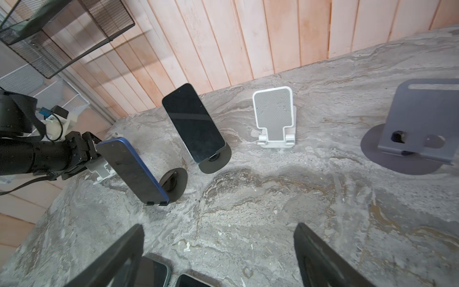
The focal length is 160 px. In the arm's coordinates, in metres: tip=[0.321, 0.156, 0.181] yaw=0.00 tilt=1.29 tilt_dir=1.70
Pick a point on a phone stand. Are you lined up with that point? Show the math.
Phone stand: at (275, 109)
Going straight down, the gripper lands at: (271, 276)
Gap right in the picture ≈ 0.072 m
Gap up in the picture ≈ 0.204 m
Picture right, in the arm's axes = (cos(yaw), sin(yaw)) = (cos(0.00), sin(0.00)) = (1.000, 0.000)
Picture up, in the arm's axes = (-sin(yaw), cos(yaw)) = (0.000, 1.000)
Move = gap right × picture right + gap up × picture up = 0.072 × (1.000, 0.000) + 0.204 × (0.000, 1.000) = (0.072, 0.204) m
New position = tip + move = (0.321, 0.156) + (0.072, 0.204) = (0.393, 0.360) m
Length of the move = √(0.072² + 0.204²) = 0.216 m
Lined up (within 0.02 m)? 0.216 ≥ 0.02, so no
